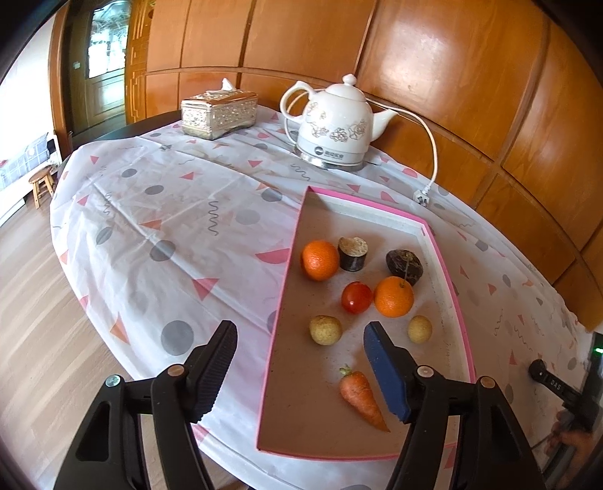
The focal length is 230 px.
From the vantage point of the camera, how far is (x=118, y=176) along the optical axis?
0.299 meters

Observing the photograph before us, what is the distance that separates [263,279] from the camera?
0.221 meters

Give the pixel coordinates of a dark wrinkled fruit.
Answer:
[405, 261]

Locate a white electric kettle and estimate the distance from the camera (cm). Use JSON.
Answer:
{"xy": [335, 122], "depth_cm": 35.8}

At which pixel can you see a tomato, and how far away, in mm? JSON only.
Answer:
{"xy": [357, 297], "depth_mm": 198}

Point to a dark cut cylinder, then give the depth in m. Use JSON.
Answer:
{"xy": [353, 253], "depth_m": 0.232}

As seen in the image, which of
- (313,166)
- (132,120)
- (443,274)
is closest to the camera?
(443,274)

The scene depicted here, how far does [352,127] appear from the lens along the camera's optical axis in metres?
0.362

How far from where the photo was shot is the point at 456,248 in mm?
337

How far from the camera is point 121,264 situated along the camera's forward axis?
0.195 m

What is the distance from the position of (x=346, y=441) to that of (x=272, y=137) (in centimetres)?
55.7

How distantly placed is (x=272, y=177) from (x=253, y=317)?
0.243 metres

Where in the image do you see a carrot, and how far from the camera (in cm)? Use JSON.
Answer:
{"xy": [361, 396], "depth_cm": 14.3}

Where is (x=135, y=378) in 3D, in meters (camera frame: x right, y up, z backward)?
(-0.153, -0.108, -0.155)

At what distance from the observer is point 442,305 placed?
0.232 meters

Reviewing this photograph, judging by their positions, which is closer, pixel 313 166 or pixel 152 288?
pixel 152 288

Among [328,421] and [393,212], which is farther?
[393,212]

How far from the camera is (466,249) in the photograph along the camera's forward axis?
33.9 centimetres

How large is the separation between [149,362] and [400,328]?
239mm

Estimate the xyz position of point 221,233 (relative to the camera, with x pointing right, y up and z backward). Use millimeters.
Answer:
(-90, 33, -253)

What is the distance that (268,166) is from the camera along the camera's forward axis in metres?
0.381

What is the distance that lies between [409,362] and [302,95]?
0.573 metres

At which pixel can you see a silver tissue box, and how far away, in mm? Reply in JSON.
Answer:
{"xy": [218, 111], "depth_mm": 405}
